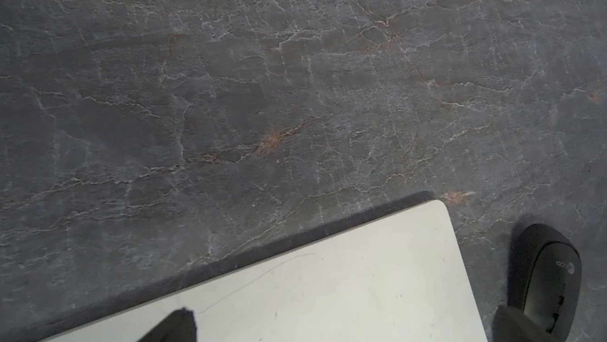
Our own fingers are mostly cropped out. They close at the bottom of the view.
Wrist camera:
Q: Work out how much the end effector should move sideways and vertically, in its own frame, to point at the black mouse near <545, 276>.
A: Right 0.169 m, then down 0.109 m.
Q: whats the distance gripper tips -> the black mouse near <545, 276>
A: 0.233 m.
